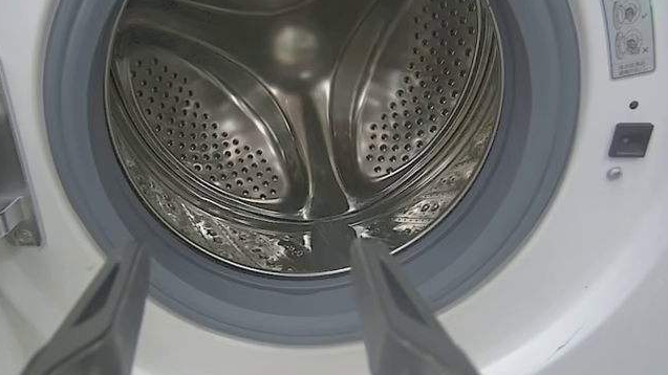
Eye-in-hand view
Give the 3D distance separating the spot at pixel (26,80) and the spot at pixel (412,339). (Unit: metres) Just the number.
Answer:
0.325
From the camera, how far is the spot at pixel (566,331), in metres? Just the number.
Answer:
0.397
In terms of distance to the camera, which is greater: the spot at pixel (189,14) or the spot at pixel (412,339)?
Answer:
spot at pixel (189,14)
Say how far the spot at pixel (566,331) is from the spot at pixel (585,76). (Unit: metres) Just the number.
Answer:
0.182
So how far away from us is the spot at pixel (189,278) in this picture, in metres? Just the number.
Answer:
0.393
How far away from the viewer does the spot at pixel (585,76) sit, in metres? Just the number.
Answer:
0.339
Quick one: depth of the spot at pixel (1,236), in metres? Just the number.
Answer:
0.339
